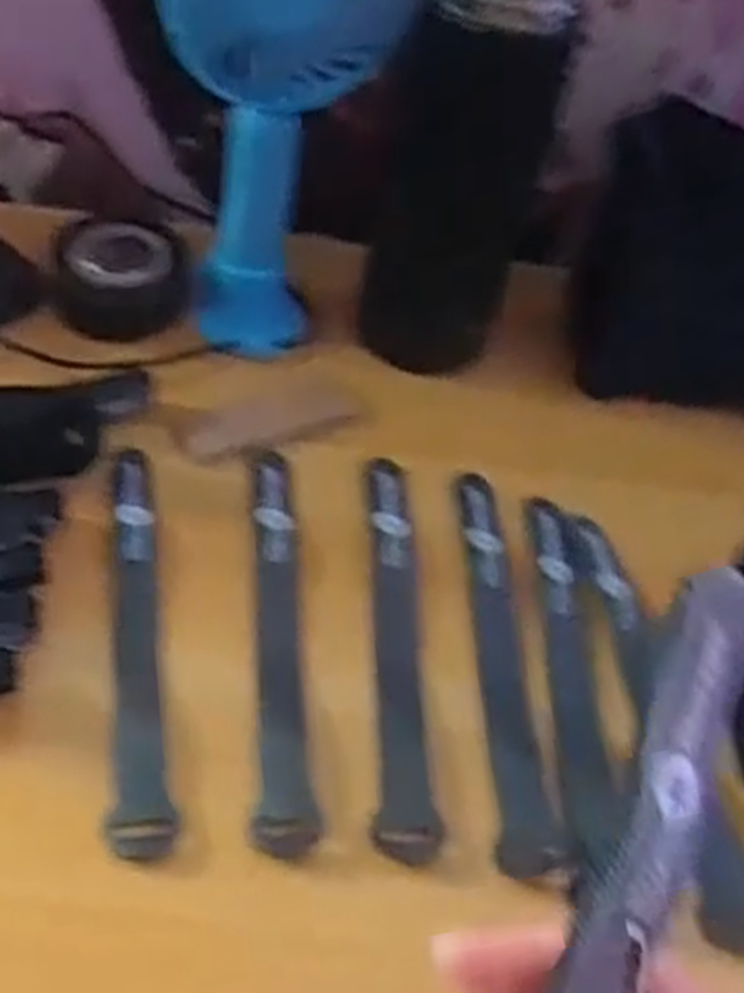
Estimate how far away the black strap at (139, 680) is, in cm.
48.8
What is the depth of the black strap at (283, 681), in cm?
49.1
